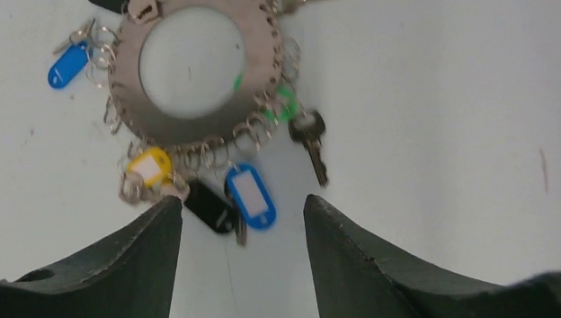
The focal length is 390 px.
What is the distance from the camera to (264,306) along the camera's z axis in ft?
0.858

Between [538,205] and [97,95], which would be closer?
[538,205]

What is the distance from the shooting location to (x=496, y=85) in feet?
0.821

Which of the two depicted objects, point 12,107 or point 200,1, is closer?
point 200,1

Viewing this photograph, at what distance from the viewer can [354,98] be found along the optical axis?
264 mm

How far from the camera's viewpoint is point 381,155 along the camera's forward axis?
0.846ft

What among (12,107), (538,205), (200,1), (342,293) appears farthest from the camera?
(12,107)

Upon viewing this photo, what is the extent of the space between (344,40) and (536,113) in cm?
12.4

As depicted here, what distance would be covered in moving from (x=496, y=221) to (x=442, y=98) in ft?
0.265

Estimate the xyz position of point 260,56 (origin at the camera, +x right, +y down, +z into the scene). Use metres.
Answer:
(-0.015, -0.073, 0.275)

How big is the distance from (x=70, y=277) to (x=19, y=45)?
1.090 ft

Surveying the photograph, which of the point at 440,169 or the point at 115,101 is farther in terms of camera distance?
the point at 115,101

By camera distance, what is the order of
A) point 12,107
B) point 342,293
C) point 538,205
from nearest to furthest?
point 342,293, point 538,205, point 12,107

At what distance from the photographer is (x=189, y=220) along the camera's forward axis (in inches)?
10.84

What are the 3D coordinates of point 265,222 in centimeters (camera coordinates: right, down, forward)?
(-1.1, 4.4, 26.4)

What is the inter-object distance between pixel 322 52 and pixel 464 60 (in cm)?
8.9

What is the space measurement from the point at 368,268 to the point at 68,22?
1.077 ft

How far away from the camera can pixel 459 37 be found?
25.6cm

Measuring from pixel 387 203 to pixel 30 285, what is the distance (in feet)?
0.729

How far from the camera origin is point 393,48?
26.2 centimetres

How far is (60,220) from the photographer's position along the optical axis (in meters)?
0.293

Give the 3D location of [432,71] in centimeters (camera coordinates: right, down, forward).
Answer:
(9.7, -5.6, 25.7)

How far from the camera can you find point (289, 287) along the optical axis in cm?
26.0
